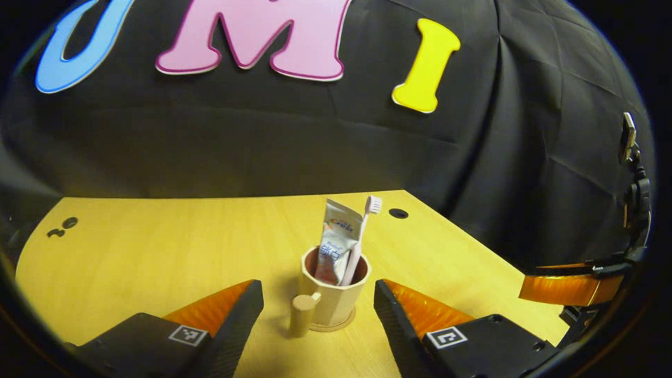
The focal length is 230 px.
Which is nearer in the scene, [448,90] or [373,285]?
[373,285]

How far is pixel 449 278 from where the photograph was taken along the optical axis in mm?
359

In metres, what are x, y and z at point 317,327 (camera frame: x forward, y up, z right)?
(0.241, -0.205, -0.021)

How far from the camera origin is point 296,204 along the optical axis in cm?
55.0

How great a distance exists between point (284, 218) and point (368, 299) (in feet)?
0.893

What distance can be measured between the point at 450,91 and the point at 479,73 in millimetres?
167

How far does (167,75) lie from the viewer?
0.263 metres

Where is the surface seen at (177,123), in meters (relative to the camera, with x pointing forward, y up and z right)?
(0.333, 0.143, -0.302)

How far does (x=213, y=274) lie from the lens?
29.4 cm

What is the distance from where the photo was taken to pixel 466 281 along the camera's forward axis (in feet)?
1.150

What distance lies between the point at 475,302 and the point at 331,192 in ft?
1.535

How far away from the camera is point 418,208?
63.9 centimetres

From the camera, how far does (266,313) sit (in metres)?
0.251

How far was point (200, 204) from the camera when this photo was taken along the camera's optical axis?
1.511ft

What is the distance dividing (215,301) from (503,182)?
0.870 meters

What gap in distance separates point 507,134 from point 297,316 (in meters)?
0.844

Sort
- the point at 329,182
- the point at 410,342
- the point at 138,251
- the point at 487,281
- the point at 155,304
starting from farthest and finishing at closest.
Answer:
the point at 329,182, the point at 487,281, the point at 138,251, the point at 155,304, the point at 410,342

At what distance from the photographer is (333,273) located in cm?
22.5

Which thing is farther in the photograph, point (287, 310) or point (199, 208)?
point (199, 208)

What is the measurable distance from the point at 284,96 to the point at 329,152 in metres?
0.189

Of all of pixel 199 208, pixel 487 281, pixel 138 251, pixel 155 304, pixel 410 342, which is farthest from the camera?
pixel 199 208

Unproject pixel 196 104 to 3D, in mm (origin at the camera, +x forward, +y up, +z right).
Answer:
(330, 178, -255)

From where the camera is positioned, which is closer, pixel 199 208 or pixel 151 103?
pixel 151 103
